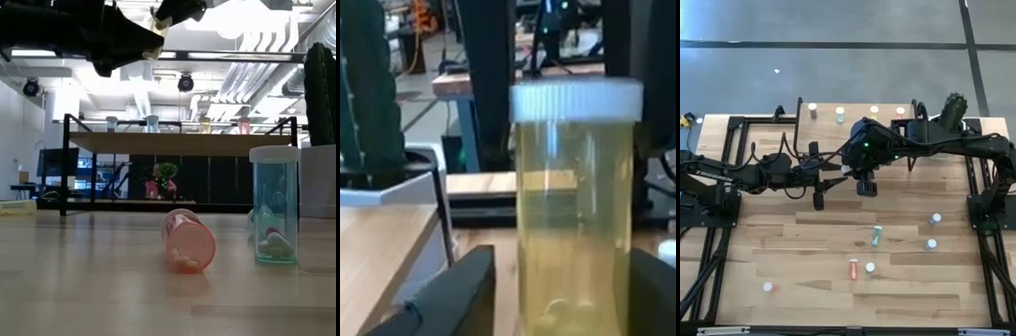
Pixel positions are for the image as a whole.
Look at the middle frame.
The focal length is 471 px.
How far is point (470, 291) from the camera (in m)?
0.08
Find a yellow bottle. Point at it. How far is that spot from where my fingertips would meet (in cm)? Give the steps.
Where the fingertips would meet: at (566, 270), depth ~ 11.0 cm
Yellow bottle: at (573, 213), depth ~ 9.2 cm
Forward = object depth - fingertip depth = 9.2 - 11.0 = -1.8 cm
Right of the fingertips ~ 0.0 cm
Down from the fingertips ~ -1.4 cm
Straight-line distance = sqrt(forward**2 + right**2 + down**2) = sqrt((-1.8)**2 + 0.0**2 + (-1.4)**2) = 2.3 cm
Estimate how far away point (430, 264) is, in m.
0.49
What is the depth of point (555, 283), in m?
0.10
